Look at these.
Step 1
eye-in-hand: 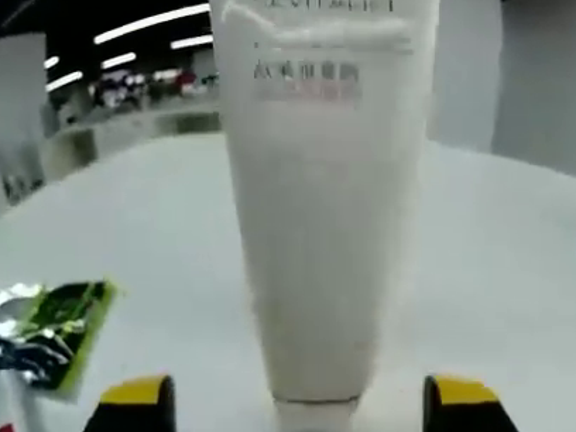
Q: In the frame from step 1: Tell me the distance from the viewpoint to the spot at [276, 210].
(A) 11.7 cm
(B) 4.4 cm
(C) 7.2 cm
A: C
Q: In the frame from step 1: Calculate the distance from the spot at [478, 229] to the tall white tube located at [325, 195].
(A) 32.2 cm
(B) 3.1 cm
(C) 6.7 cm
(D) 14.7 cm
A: A
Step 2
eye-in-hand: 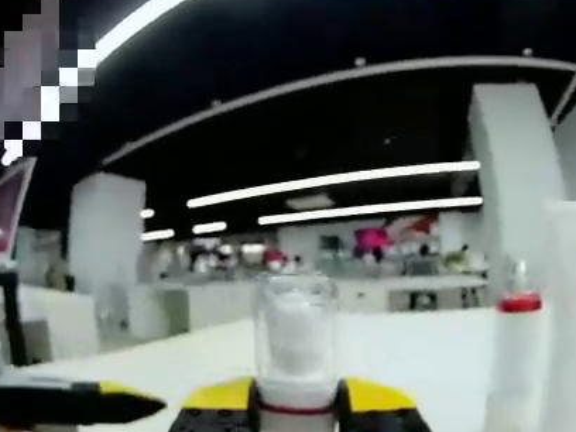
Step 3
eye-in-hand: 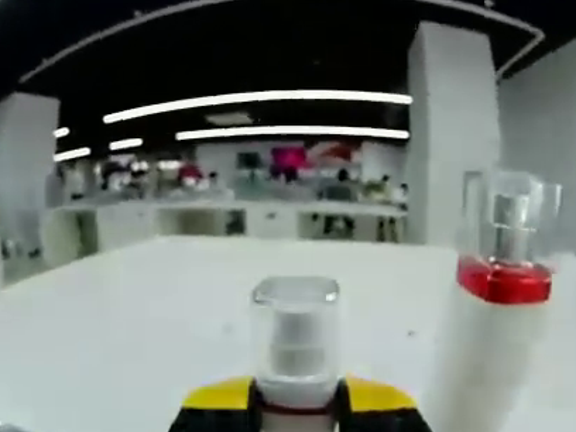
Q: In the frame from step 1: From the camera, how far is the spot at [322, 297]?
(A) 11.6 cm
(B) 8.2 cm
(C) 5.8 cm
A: B
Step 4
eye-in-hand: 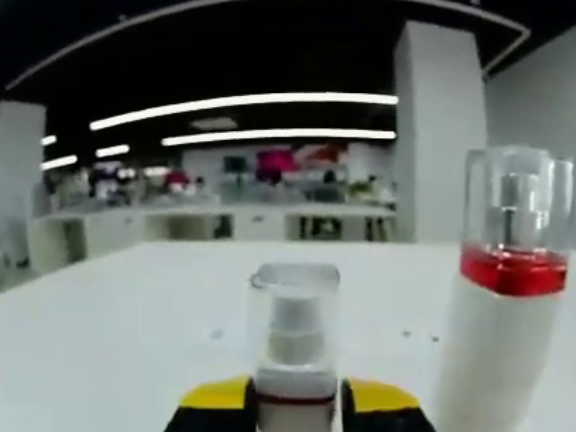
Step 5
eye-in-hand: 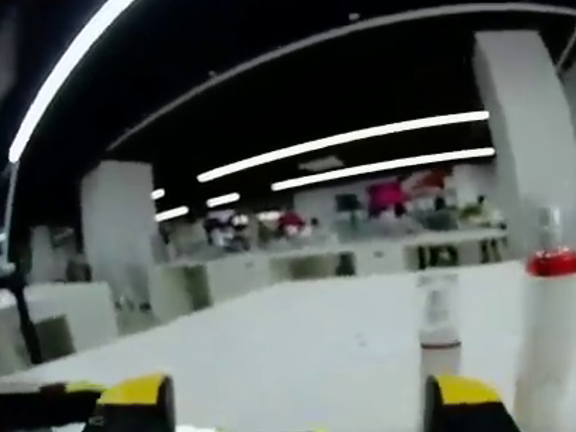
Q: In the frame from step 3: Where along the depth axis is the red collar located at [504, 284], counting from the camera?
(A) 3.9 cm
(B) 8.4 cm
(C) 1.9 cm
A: B
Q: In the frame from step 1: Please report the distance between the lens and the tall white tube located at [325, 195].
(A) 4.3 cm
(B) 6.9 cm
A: B
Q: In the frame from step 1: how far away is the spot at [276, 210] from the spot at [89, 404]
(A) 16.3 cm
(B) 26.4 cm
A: A
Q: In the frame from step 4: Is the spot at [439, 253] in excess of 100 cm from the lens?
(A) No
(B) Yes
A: A
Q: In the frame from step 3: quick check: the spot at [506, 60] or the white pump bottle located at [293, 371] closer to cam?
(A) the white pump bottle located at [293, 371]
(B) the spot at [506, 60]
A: A
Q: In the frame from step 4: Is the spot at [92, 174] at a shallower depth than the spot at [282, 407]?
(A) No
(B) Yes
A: A
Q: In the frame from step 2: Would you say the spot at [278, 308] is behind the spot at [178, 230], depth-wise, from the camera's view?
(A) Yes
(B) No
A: B
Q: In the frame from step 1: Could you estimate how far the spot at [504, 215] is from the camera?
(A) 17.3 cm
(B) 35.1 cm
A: B
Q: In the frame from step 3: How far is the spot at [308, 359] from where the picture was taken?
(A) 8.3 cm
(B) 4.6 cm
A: A
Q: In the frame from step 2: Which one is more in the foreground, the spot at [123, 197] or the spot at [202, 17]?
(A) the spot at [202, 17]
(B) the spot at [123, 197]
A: A
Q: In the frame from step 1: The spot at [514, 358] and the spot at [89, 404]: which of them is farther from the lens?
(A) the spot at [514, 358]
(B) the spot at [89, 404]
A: A
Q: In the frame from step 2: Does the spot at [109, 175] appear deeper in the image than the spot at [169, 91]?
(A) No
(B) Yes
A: B
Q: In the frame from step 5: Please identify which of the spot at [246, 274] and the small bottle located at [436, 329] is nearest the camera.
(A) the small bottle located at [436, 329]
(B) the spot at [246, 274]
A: A
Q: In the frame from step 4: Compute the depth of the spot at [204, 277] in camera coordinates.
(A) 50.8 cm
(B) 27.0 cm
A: A
